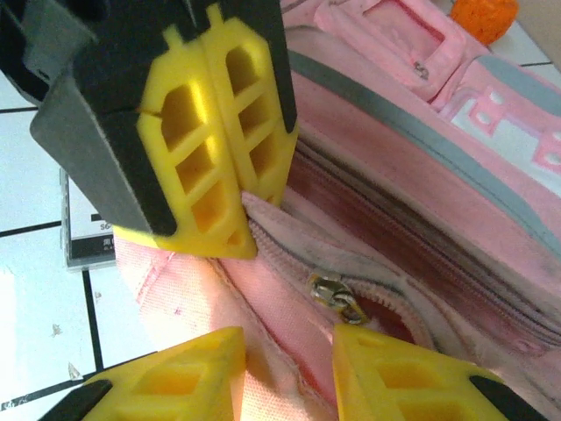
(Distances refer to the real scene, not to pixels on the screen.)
The distance from point (28, 67) to point (146, 371) is 0.06 metres.
The range from the camera to point (111, 203) is 0.08 metres.
In this image, the depth of point (146, 371) is roughly 0.07 metres.
Measured from the camera, point (388, 284) is 0.09 metres away.
Point (28, 67) has a depth from the camera of 0.07 metres.
